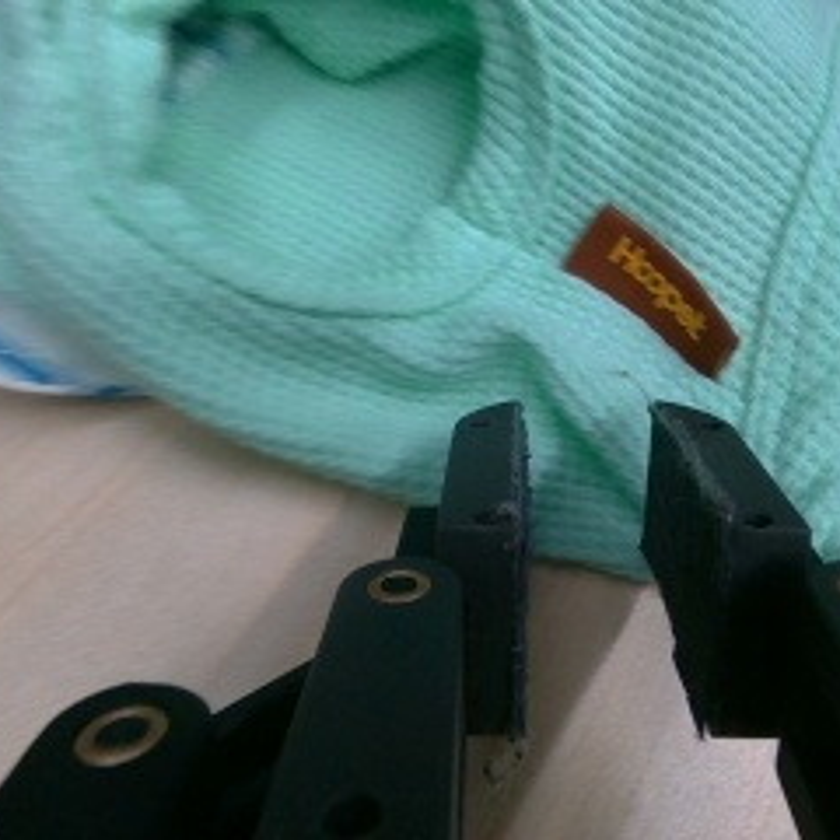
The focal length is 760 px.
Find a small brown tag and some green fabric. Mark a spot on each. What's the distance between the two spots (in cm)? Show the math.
Small brown tag: at (621, 260), depth ≈ 10.5 cm
Green fabric: at (281, 187), depth ≈ 10.9 cm
Difference across the image ≈ 4.9 cm
Depth difference = 10.9 - 10.5 = 0.4 cm
Distance = sqrt(difference across the image^2 + depth difference^2) = sqrt(4.9^2 + 0.4^2) = 4.9 cm
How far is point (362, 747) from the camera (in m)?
0.05
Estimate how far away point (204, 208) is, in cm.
10.3
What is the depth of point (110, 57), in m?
0.10
